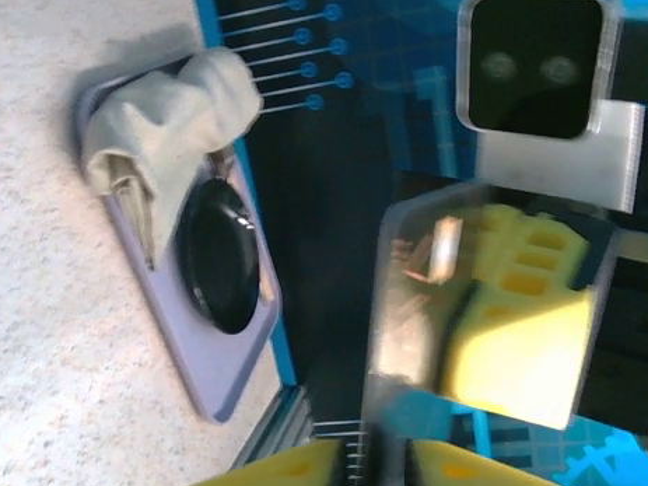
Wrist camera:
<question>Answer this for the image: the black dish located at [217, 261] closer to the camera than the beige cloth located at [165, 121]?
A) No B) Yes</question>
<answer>A</answer>
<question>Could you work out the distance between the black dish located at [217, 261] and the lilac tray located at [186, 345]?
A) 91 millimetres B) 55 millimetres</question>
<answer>A</answer>
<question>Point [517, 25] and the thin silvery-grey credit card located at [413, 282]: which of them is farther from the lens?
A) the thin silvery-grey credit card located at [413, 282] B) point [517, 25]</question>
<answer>B</answer>
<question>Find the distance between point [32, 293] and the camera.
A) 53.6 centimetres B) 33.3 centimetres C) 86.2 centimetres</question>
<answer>B</answer>
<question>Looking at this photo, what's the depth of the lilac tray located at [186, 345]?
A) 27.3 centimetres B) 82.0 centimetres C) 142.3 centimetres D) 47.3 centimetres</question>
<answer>D</answer>
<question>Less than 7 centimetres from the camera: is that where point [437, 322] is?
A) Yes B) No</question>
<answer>B</answer>
